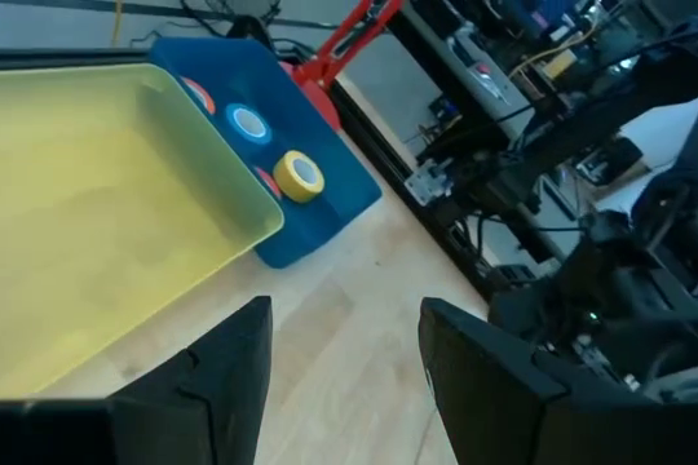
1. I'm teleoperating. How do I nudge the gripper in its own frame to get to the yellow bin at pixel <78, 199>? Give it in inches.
Left 7.4 inches, down 1.1 inches and forward 8.6 inches
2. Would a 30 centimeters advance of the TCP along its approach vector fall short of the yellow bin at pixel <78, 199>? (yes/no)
No
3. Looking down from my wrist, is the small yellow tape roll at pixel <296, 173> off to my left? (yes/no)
Yes
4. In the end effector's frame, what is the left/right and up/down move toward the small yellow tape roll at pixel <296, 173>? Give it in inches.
Left 0.8 inches and down 1.7 inches
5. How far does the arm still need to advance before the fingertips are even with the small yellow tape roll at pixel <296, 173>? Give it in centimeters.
39.0 centimeters
